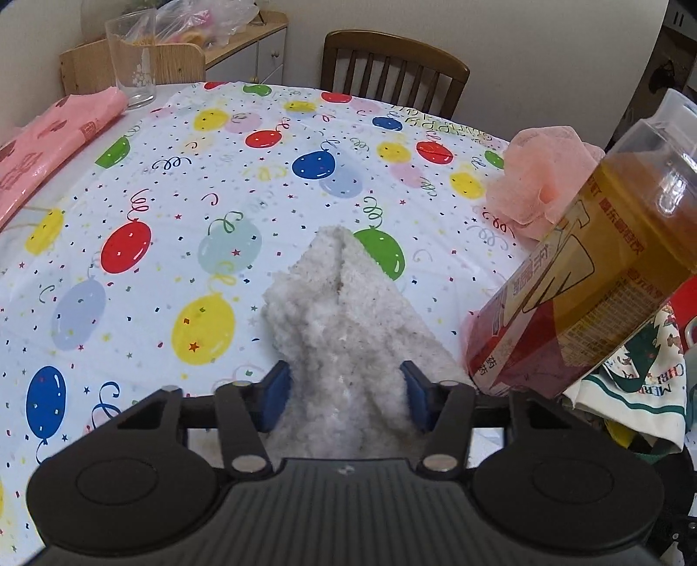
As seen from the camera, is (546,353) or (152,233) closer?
(546,353)

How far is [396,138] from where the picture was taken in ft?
1.129

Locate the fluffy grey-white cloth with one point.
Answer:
(344, 331)

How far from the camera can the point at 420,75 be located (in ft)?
2.770

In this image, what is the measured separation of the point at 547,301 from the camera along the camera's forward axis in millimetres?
122

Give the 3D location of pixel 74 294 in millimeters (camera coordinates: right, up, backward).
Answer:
(-188, -3, -168)

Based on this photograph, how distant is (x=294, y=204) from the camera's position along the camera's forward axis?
24.9 cm

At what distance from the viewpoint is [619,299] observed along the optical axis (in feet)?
0.301

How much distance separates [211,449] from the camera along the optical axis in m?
0.130

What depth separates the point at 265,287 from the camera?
199 millimetres

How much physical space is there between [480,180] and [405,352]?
0.868ft

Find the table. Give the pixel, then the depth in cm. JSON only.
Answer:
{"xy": [174, 209], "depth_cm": 22.7}

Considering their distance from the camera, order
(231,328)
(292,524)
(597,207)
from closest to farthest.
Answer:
(292,524) < (597,207) < (231,328)

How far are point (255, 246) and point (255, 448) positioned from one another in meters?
0.172

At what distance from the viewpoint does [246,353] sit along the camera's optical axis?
171 millimetres

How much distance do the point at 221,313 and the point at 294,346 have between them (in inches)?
2.77

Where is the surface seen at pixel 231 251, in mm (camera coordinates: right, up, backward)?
(-77, 26, -211)

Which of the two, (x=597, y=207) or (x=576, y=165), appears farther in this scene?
(x=576, y=165)

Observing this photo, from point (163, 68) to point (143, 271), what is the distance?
0.424m
